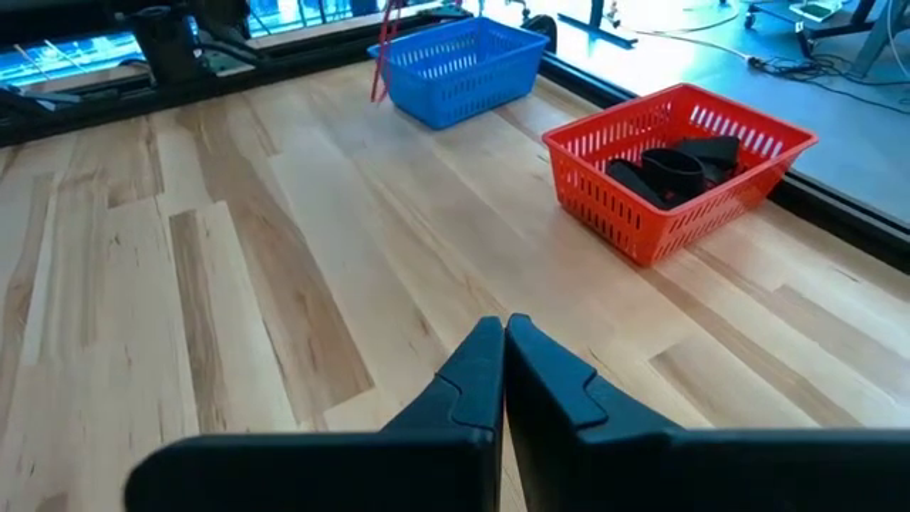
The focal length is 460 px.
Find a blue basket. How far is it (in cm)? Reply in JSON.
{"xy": [450, 57], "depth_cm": 52.5}
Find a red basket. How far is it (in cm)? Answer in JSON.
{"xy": [684, 113], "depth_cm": 37.1}
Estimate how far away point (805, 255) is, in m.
0.305
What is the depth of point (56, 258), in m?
0.336
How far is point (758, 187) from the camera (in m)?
0.309
